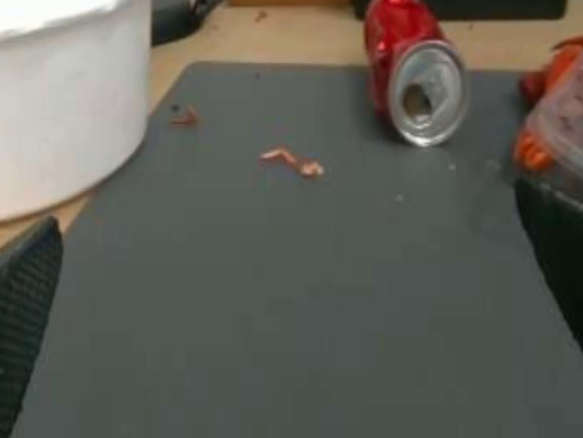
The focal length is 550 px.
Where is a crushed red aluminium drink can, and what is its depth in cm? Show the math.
Location: (418, 70)
Endpoints: (370, 71), (462, 61)
Apparent span = sqrt((462 - 370)**2 + (71 - 61)**2) = 93 px
Real span ~ 6.4 cm
Distance from the camera = focal length * real span / apparent span = 550 * 6.4 / 93 = 37.8 cm
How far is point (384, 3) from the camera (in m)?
0.455
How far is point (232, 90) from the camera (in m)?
0.473
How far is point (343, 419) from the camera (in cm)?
20.8
